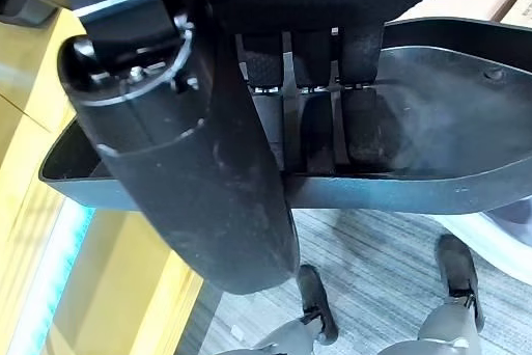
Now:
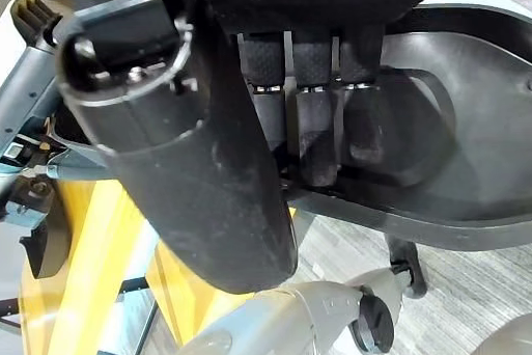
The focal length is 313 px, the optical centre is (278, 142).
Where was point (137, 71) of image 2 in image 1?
on the gripper
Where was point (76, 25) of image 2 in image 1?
on the gripper
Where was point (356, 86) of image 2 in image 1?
moved
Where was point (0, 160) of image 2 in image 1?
out of view
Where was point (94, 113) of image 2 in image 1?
on the gripper
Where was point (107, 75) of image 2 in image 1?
on the gripper
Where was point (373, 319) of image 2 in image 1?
out of view
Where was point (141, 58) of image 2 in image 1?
on the gripper
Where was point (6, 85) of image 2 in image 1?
out of view
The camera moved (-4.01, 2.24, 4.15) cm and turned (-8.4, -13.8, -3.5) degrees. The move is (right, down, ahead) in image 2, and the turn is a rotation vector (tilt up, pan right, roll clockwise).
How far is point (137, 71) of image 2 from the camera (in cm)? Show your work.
Match in image 1: it moves with the camera, so can't triangulate
Depth ≈ 5.3 cm
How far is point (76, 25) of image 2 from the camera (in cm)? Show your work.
Match in image 1: it moves with the camera, so can't triangulate
Depth ≈ 5.1 cm
